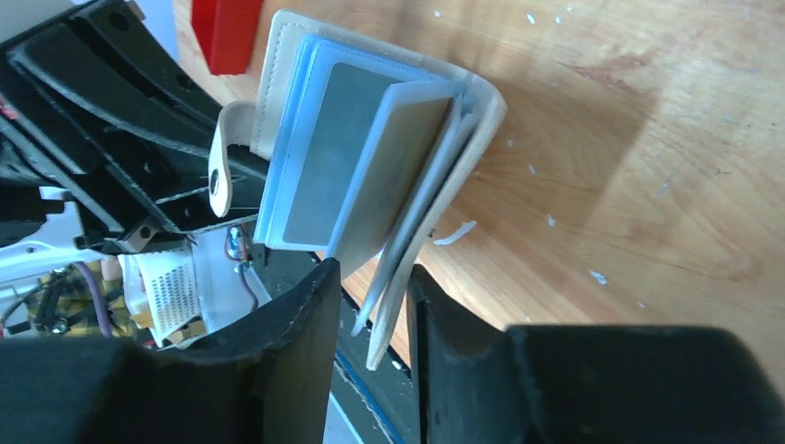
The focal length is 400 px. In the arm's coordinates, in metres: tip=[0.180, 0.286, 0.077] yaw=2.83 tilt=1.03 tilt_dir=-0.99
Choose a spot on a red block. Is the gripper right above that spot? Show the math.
Red block: pixel (224, 18)
Spot straight below the gripper: (480, 233)
Error right in the image ~ -0.238 m
Error up in the image ~ 0.122 m
Image right, in the arm's axes = (cos(yaw), sin(yaw)) = (cos(2.83), sin(2.83)) = (-0.952, 0.307)
Image up, in the arm's axes = (-sin(yaw), cos(yaw)) = (-0.307, -0.952)
Move = error right * image right + error up * image up = -0.238 * (-0.952, 0.307) + 0.122 * (-0.307, -0.952) = (0.189, -0.189) m
Target = tip + move = (0.180, 0.286) + (0.189, -0.189) = (0.369, 0.097) m
Length of the move = sqrt(0.189**2 + (-0.189)**2) = 0.267 m
Lined up (within 0.02 m)? 0.267 >= 0.02, so no
